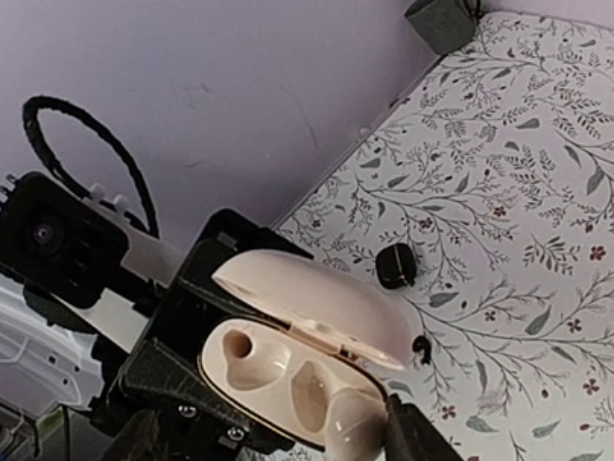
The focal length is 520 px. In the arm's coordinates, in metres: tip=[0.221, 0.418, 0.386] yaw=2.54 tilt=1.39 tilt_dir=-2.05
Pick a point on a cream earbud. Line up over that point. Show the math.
Cream earbud: at (354, 423)
Going straight down, the gripper lands at: (307, 449)
Offset right in the image ≈ 0.012 m
Offset up in the image ≈ 0.002 m
Image right, in the arm's axes = (cos(yaw), sin(yaw)) = (cos(2.54), sin(2.54)) = (-0.824, 0.566)
Image up, in the arm's axes = (-sin(yaw), cos(yaw)) = (-0.566, -0.824)
Move = offset right × image right + offset up × image up = 0.012 × (-0.824, 0.566) + 0.002 × (-0.566, -0.824) = (-0.011, 0.005) m
Goal = tip + move = (0.221, 0.418) + (-0.011, 0.005) = (0.210, 0.423) m
Distance to move = √((-0.011)² + 0.005²) = 0.012 m
Lined up before the move (within 0.02 m)? 0.012 < 0.02, so yes
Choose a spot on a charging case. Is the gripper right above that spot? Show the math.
Charging case: at (288, 370)
Going straight down, the gripper lands at: (307, 449)
Offset right in the image ≈ -0.004 m
Offset up in the image ≈ 0.022 m
Image right, in the arm's axes = (cos(yaw), sin(yaw)) = (cos(2.54), sin(2.54)) = (-0.824, 0.566)
Image up, in the arm's axes = (-sin(yaw), cos(yaw)) = (-0.566, -0.824)
Move = offset right × image right + offset up × image up = -0.004 × (-0.824, 0.566) + 0.022 × (-0.566, -0.824) = (-0.009, -0.020) m
Goal = tip + move = (0.221, 0.418) + (-0.009, -0.020) = (0.212, 0.398) m
Distance to move = √((-0.009)² + (-0.020)²) = 0.022 m
Lined up (within 0.02 m)? 0.022 ≥ 0.02, so no
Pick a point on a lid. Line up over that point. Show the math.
Lid: at (332, 306)
Going straight down, the gripper lands at: (307, 449)
Offset right in the image ≈ 0.015 m
Offset up in the image ≈ 0.025 m
Image right, in the arm's axes = (cos(yaw), sin(yaw)) = (cos(2.54), sin(2.54)) = (-0.824, 0.566)
Image up, in the arm's axes = (-sin(yaw), cos(yaw)) = (-0.566, -0.824)
Move = offset right × image right + offset up × image up = 0.015 × (-0.824, 0.566) + 0.025 × (-0.566, -0.824) = (-0.027, -0.012) m
Goal = tip + move = (0.221, 0.418) + (-0.027, -0.012) = (0.194, 0.406) m
Distance to move = √((-0.027)² + (-0.012)²) = 0.030 m
Lined up before the move (within 0.02 m)? 0.030 ≥ 0.02, so no
